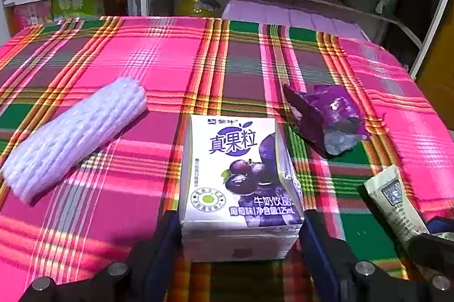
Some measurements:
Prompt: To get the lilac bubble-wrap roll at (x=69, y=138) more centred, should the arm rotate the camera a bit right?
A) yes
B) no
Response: B)

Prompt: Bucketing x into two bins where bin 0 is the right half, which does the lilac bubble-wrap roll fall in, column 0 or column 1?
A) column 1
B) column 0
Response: A)

